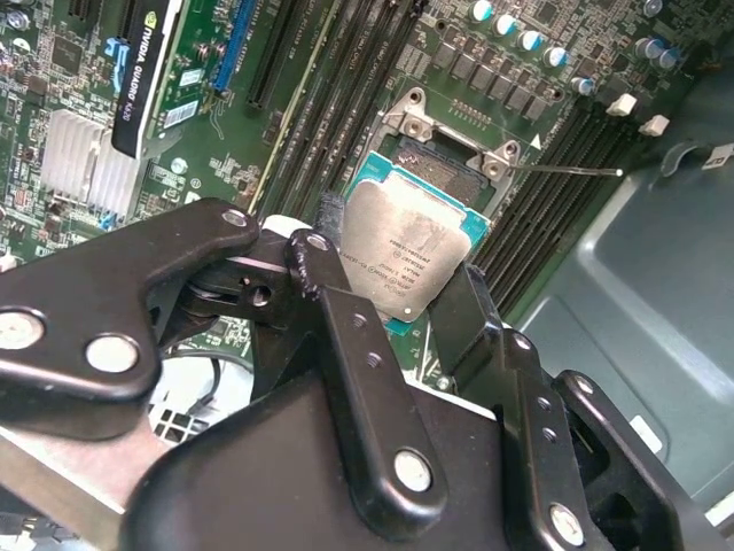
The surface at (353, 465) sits 6 centimetres from the camera.
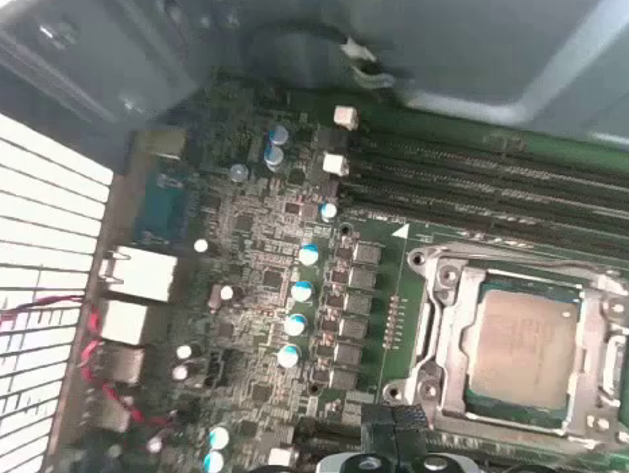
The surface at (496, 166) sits 22 centimetres from the camera.
